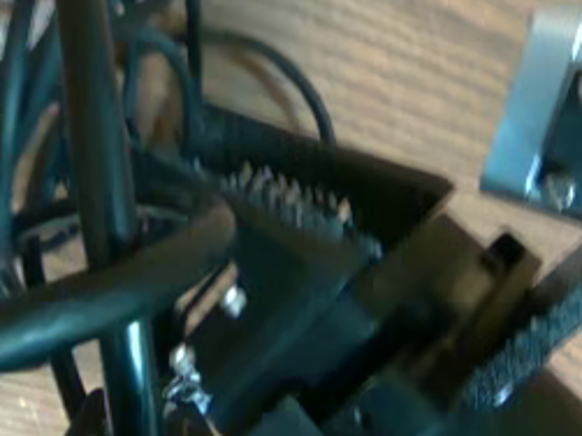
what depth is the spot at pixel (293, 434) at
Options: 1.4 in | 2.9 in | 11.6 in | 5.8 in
5.8 in
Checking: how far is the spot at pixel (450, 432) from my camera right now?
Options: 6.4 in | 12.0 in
6.4 in
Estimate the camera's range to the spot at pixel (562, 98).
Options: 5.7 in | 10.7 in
5.7 in
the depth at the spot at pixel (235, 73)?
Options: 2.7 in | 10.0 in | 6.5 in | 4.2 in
10.0 in
